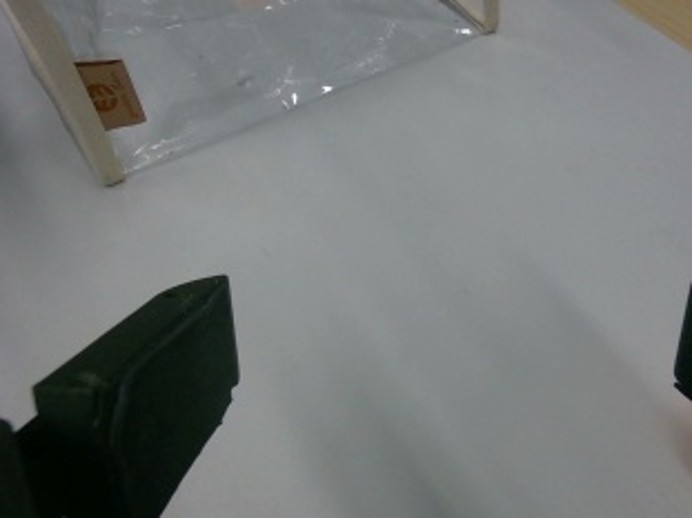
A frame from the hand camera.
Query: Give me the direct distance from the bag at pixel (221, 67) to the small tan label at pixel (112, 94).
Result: 89 mm
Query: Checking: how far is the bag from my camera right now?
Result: 284 mm
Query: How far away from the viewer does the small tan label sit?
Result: 207 mm
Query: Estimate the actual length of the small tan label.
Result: 29 mm
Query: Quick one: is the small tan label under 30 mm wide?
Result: yes
